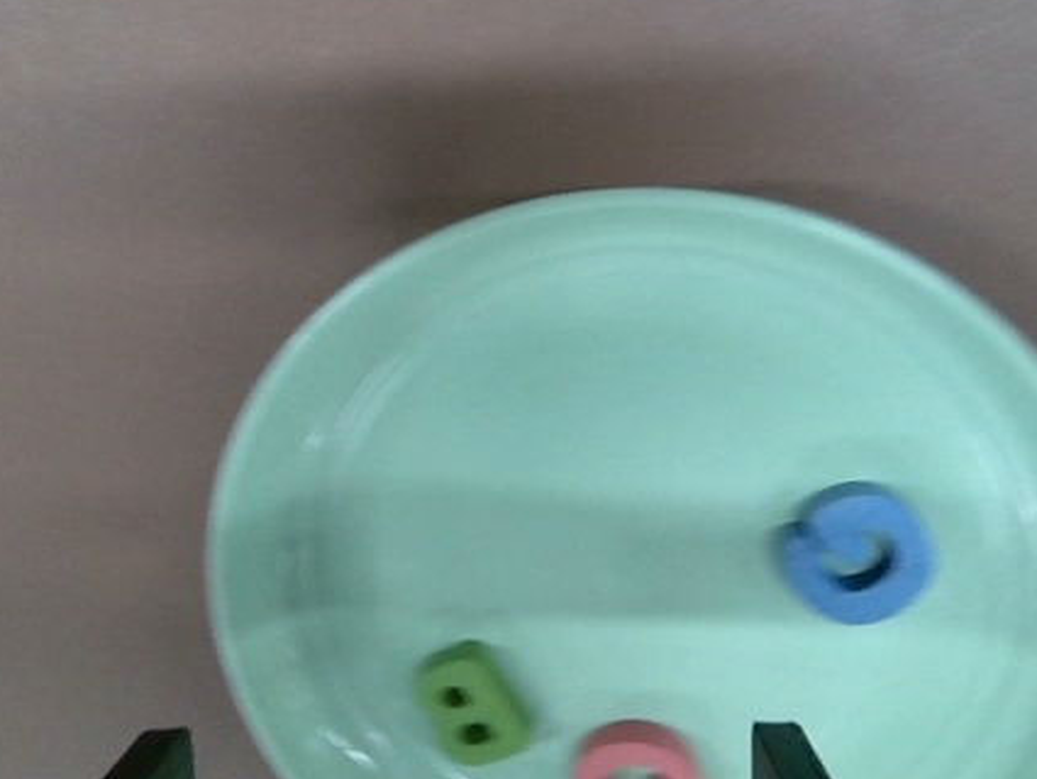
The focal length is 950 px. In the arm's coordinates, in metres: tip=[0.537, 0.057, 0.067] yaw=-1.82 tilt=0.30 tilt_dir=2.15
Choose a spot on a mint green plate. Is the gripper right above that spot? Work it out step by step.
Mint green plate: pixel (538, 443)
Going straight down, the gripper lands at: (544, 557)
Error right in the picture: about -0.001 m
Error up in the picture: about 0.029 m
Picture right, in the arm's axes = (cos(yaw), sin(yaw)) = (cos(-1.82), sin(-1.82)) = (-0.247, -0.969)
Picture up, in the arm's axes = (-sin(yaw), cos(yaw)) = (0.969, -0.247)
Move = error right * picture right + error up * picture up = -0.001 * (-0.247, -0.969) + 0.029 * (0.969, -0.247) = (0.028, -0.006) m
Goal = tip + move = (0.537, 0.057) + (0.028, -0.006) = (0.565, 0.051) m
Length of the move = sqrt(0.028^2 + (-0.006)^2) = 0.029 m
Lined up (within 0.02 m)? 0.029 >= 0.02, so no
